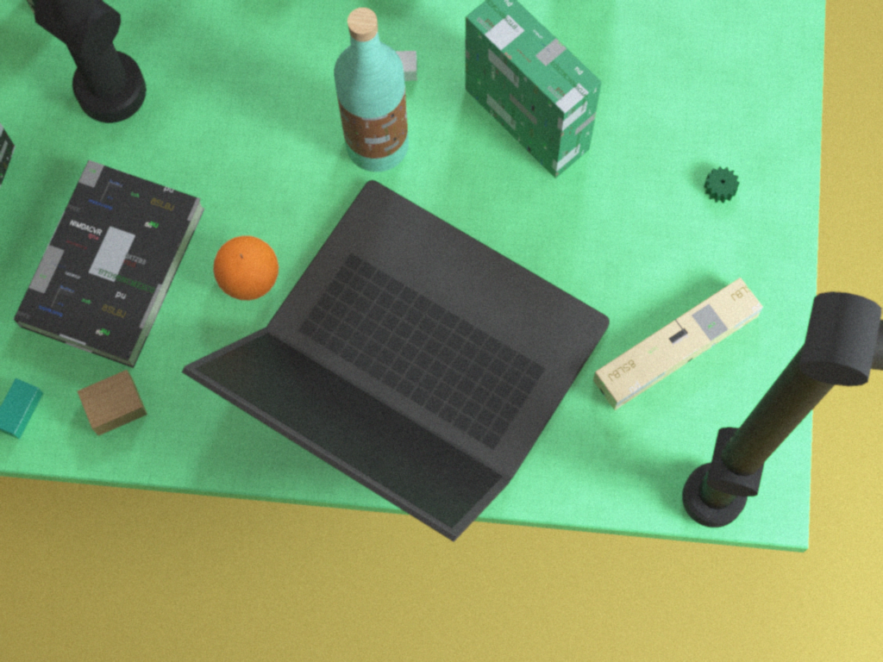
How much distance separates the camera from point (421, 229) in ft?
6.24

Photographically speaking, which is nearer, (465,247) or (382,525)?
(465,247)

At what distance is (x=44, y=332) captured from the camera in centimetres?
187.1

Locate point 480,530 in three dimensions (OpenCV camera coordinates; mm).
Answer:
(65, 329, 2686)

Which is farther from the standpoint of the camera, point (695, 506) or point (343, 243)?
point (343, 243)

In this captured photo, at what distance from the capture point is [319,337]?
1.86m

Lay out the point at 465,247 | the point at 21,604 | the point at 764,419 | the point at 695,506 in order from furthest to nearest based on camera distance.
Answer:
the point at 21,604 > the point at 465,247 > the point at 695,506 > the point at 764,419

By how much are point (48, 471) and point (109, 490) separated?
896mm

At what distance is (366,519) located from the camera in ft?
8.84

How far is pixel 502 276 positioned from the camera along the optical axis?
1883 millimetres

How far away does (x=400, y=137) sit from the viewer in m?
1.88

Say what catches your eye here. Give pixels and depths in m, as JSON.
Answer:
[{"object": "box", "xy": [677, 343], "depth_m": 1.831}, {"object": "laptop", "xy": [411, 360], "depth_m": 1.853}]

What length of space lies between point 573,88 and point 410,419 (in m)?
0.41

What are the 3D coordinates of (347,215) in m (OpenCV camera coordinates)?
(-0.109, -0.135, 1.908)

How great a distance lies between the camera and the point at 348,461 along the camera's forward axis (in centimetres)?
165.7

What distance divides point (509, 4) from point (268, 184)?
0.36m

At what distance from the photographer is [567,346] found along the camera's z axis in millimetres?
1856

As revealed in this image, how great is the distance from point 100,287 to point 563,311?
0.53 metres
